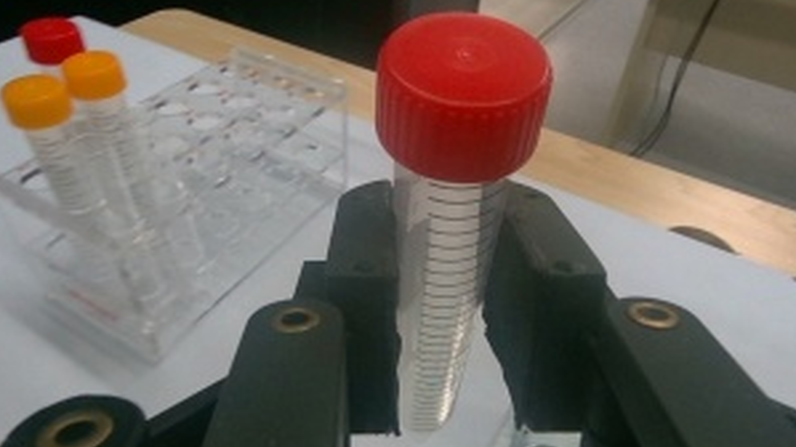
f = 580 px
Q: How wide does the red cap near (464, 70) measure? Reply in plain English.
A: 1.8 centimetres wide.
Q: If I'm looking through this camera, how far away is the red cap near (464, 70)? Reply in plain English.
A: 6.1 centimetres.
